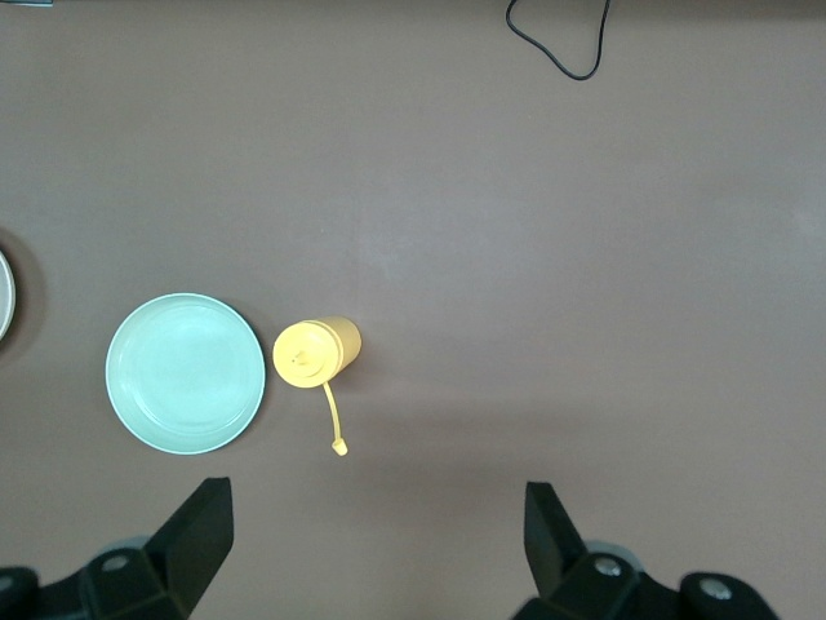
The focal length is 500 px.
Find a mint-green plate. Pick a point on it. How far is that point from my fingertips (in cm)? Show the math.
Where the fingertips would meet: at (383, 494), depth ≈ 16.4 cm
Mint-green plate: at (185, 361), depth ≈ 62.5 cm
Forward = object depth - fingertip depth = 62.5 - 16.4 = 46.1 cm
Right of the fingertips ≈ -28.0 cm
Down from the fingertips ≈ 0.2 cm
Straight-line distance = √(forward² + right² + down²) = √(46.1² + (-28.0)² + 0.2²) = 53.9 cm
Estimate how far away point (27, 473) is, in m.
0.64
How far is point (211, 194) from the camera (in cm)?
63.0
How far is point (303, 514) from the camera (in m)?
0.63
